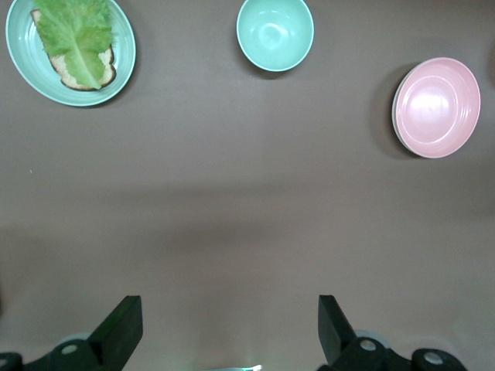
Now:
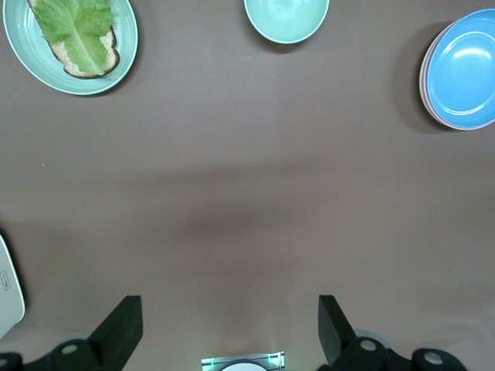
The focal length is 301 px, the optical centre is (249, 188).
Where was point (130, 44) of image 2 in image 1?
[127, 61]
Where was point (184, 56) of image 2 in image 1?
[178, 76]
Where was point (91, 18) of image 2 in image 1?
[92, 36]
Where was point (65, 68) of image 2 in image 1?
[62, 80]
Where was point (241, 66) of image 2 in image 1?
[231, 88]
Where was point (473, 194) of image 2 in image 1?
[438, 216]
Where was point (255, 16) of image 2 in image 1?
[246, 44]
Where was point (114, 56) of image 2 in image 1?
[111, 72]
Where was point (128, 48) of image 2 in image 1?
[124, 65]
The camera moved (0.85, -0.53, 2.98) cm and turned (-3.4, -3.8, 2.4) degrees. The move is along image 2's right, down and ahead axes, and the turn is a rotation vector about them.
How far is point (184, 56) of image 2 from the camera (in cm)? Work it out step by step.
In image 1: (178, 76)
Lens distortion: small
Without the rotation = (178, 76) rotated by (3.4, 3.8, -2.4) degrees = (192, 60)
Shift in x = 192 − 184 = 8 px, too small to triangulate
Depth ≈ 51.7 cm
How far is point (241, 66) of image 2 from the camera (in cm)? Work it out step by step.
In image 1: (231, 88)
Lens distortion: small
Without the rotation = (231, 88) rotated by (3.4, 3.8, -2.4) degrees = (246, 68)
Shift in x = 246 − 241 = 5 px, too small to triangulate
Depth ≈ 52.8 cm
